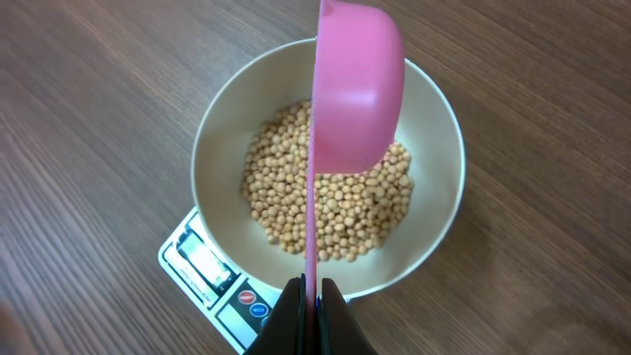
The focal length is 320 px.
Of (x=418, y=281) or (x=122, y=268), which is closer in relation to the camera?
(x=418, y=281)

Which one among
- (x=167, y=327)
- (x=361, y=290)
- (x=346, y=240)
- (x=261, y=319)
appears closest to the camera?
(x=361, y=290)

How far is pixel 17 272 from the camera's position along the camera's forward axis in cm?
31.3

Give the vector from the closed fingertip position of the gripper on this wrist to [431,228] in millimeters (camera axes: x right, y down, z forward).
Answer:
(71, -4, 96)

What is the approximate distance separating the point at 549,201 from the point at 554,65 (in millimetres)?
132

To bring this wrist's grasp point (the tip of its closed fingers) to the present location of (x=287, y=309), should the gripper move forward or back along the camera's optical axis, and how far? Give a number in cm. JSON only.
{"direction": "back", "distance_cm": 2.3}

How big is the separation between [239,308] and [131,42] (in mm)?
320

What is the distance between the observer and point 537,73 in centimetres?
29.8

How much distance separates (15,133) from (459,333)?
19.46 inches

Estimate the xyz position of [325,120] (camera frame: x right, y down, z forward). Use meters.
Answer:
(0.005, -0.019, 0.108)

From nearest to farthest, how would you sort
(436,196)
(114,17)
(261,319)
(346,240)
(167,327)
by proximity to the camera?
(436,196), (346,240), (261,319), (167,327), (114,17)

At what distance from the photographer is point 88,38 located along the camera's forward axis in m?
0.377

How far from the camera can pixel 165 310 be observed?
0.286 metres

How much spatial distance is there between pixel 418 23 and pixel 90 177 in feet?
1.232

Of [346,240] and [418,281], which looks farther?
[418,281]

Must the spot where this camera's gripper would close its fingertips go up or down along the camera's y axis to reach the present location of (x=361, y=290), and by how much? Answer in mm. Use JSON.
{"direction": "down", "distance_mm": 28}

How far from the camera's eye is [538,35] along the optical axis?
30.8 centimetres

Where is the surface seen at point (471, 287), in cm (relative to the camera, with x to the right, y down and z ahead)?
(13.0, 9.0, 25.9)

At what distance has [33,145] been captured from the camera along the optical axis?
1.143 feet

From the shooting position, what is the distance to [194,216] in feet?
0.929

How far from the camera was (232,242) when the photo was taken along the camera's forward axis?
8.01 inches

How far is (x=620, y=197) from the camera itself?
0.263 metres

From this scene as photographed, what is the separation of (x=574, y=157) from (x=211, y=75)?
1.163 feet

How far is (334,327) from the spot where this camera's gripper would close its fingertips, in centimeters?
3.2

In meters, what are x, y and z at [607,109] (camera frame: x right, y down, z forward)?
(0.263, -0.059, 0.282)

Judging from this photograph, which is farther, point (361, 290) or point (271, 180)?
point (271, 180)

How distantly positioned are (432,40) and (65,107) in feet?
1.326
